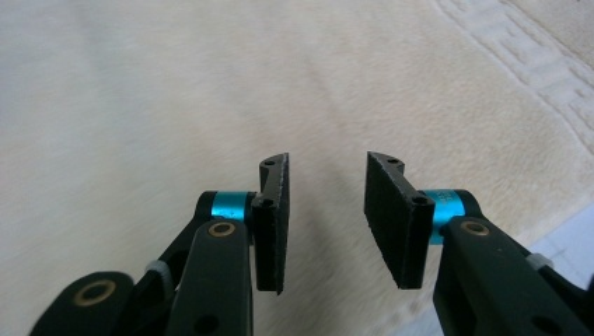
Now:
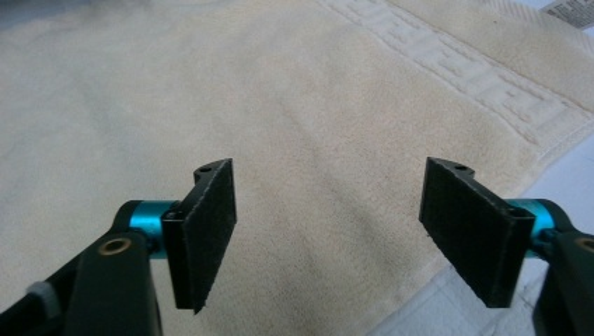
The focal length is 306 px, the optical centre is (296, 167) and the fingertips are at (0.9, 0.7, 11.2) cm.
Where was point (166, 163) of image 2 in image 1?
[169, 117]
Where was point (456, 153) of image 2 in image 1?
[506, 155]
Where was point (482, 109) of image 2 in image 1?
[544, 108]
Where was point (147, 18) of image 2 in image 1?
out of view
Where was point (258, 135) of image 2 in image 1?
[276, 94]
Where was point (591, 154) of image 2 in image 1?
out of view
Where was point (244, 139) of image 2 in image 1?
[259, 97]
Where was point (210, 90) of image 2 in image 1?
[227, 32]
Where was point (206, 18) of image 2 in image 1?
out of view
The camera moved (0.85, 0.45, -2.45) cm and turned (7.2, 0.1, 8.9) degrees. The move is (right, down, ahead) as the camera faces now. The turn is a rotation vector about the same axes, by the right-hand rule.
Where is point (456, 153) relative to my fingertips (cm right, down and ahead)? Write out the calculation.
Same point in image 1: (506, 155)
Lens distortion: small
Corrected for the turn = (506, 155) rotated by (-7.2, -0.1, -8.9) degrees = (503, 161)
Parallax in x = 503 - 456 = 47 px
Pixels from centre = 503 - 296 = 207 px
Depth = (focal length · move right - pixels from centre · move ahead) / parallax = (306 · 0.85 - 207 · (-2.45)) / 47 = (260.1 - (-507.15)) / 47 = 767.25 / 47 = 16.3 cm
Right of the camera = (x - centre x) · depth / focal length = (456 - 296) · 16.3 / 306 = 8.5 cm
Down from the camera = (y - centre y) · depth / focal length = (153 - 167) · 16.3 / 306 = -0.7 cm
Offset = (right, down, depth) - fingertips = (8.5, -0.7, 16.3) - (0.9, 0.7, 11.2) = (7.6, -1.4, 5.1) cm
Between the fingers? no
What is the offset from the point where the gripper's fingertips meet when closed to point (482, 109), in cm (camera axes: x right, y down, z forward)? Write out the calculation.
Same point in image 1: (544, 108)
Lens distortion: small
Corrected for the turn = (544, 108) rotated by (-7.2, -0.1, -8.9) degrees = (528, 111)
Parallax in x = 528 - 482 = 46 px
Pixels from centre = 528 - 296 = 232 px
Depth = (focal length · move right - pixels from centre · move ahead) / parallax = (306 · 0.85 - 232 · (-2.45)) / 46 = (260.1 - (-568.4)) / 46 = 828.5 / 46 = 18.0 cm
Right of the camera = (x - centre x) · depth / focal length = (482 - 296) · 18.0 / 306 = 10.9 cm
Down from the camera = (y - centre y) · depth / focal length = (109 - 167) · 18.0 / 306 = -3.4 cm
Offset = (right, down, depth) - fingertips = (10.9, -3.4, 18.0) - (0.9, 0.7, 11.2) = (10.0, -4.1, 6.8) cm
Between the fingers? no
